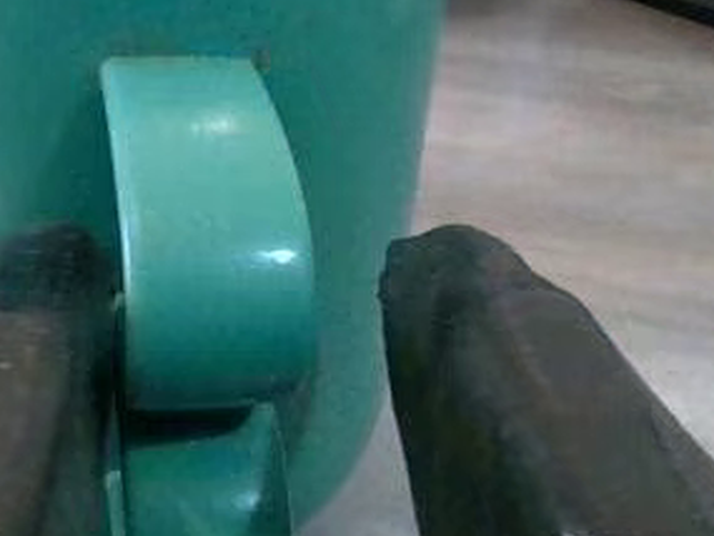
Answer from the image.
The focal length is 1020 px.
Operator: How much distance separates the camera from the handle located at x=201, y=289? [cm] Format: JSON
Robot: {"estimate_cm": 8.3}
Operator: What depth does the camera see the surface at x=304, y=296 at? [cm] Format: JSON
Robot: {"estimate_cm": 8.6}
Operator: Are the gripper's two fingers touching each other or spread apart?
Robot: Spread apart
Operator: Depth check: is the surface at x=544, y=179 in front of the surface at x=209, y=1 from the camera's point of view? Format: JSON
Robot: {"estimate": false}
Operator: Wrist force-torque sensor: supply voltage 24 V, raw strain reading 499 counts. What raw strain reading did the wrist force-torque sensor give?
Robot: The raw strain reading was 499 counts.
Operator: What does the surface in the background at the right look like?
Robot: A pale, wood-look surface
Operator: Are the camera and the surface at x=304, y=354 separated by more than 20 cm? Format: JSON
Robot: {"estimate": false}
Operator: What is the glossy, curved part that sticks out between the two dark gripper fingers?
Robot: It looks like a handle on a larger object of the same colour.
